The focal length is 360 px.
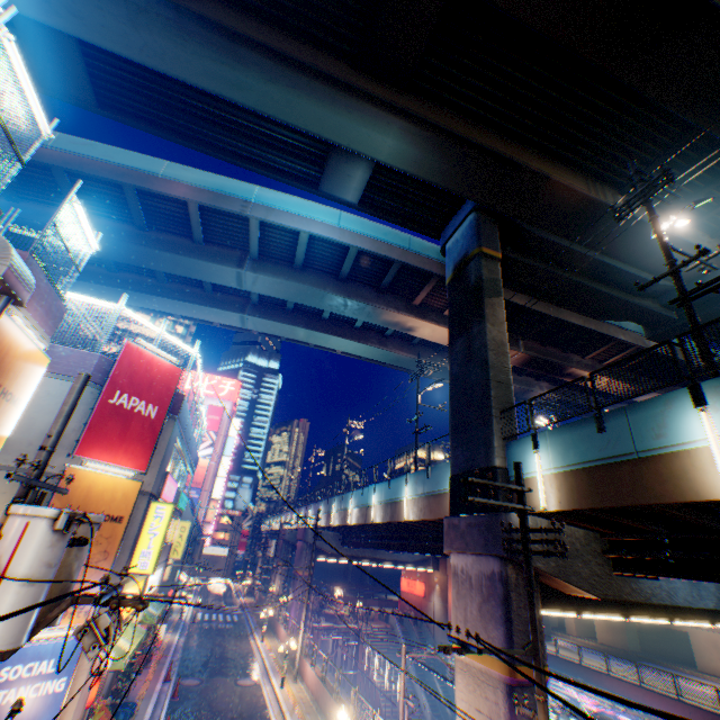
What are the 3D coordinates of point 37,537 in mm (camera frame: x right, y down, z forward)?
(-4330, 2380, 4836)

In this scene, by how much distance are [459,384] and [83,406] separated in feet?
48.5

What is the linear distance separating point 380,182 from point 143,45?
462 inches

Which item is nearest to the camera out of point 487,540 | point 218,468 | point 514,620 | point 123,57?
point 514,620

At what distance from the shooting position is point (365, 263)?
24562mm

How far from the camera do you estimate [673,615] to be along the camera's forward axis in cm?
1426

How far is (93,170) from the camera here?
66.3 ft

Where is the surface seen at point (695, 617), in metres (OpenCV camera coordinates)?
(13.62, 10.43, 14.60)

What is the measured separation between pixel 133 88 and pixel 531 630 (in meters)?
25.6

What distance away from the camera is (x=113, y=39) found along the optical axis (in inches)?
555

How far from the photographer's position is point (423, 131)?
52.4ft

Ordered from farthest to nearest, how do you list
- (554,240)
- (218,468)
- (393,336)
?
1. (218,468)
2. (393,336)
3. (554,240)

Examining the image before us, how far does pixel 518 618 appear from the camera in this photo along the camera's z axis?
36.8 ft

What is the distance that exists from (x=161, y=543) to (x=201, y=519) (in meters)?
48.6

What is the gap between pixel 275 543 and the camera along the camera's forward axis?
39.2 m

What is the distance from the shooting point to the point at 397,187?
20500 millimetres

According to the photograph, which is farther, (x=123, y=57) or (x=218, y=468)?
(x=218, y=468)

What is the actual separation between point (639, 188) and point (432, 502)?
15.2 metres

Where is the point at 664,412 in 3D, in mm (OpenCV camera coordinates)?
(7548, 1298, 8930)

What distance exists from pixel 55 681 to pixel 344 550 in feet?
105

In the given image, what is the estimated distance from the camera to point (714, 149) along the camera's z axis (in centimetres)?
1658

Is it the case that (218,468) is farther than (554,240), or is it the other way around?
(218,468)

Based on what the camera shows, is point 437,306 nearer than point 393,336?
Yes
